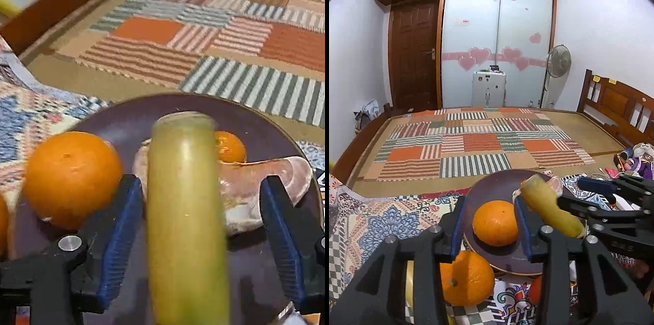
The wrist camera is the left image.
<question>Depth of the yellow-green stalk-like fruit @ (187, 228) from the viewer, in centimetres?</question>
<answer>About 10.6 cm.</answer>
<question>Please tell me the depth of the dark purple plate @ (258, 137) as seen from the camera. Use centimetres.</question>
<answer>About 21.2 cm.</answer>
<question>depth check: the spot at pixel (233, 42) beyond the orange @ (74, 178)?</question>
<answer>Yes.</answer>
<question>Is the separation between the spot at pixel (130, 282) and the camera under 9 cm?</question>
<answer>No.</answer>
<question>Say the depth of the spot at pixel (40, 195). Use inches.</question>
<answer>About 6.8 in.</answer>
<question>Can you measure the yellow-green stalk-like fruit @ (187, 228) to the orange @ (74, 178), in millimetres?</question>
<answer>About 85 mm.</answer>
